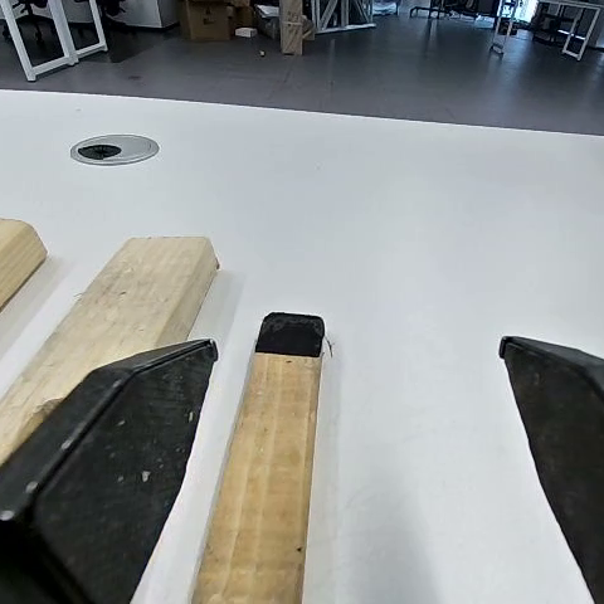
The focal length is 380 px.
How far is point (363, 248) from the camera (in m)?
0.22
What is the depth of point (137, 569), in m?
0.07
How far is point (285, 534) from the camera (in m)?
0.10
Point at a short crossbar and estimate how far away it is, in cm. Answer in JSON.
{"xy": [264, 478], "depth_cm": 11.2}
